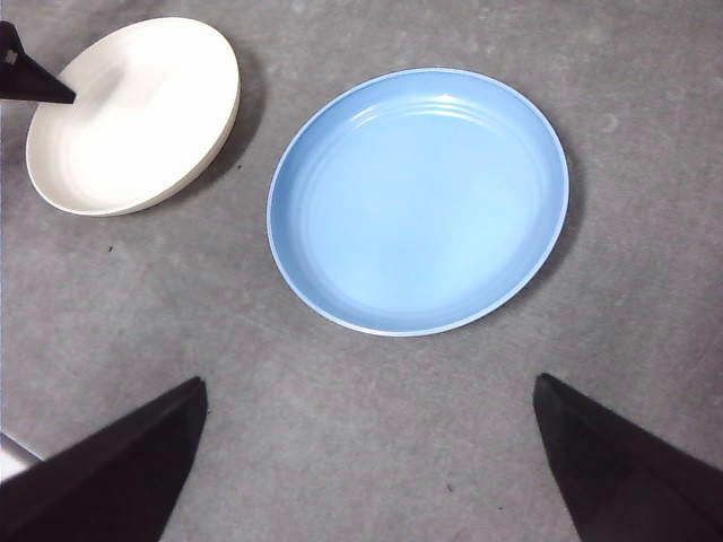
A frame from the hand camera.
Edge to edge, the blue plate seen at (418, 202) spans 0.197 m.
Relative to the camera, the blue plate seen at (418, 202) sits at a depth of 0.355 m.
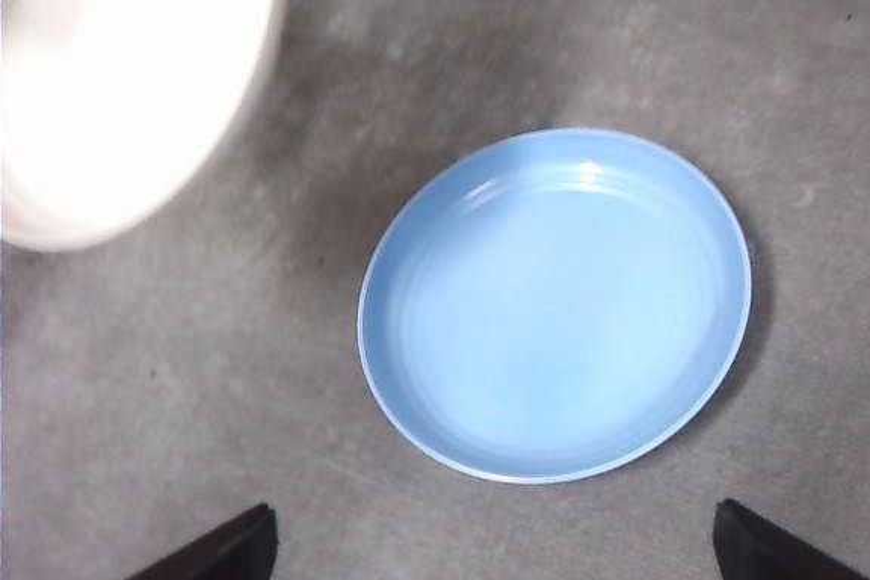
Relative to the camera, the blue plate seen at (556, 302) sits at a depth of 0.362 m.
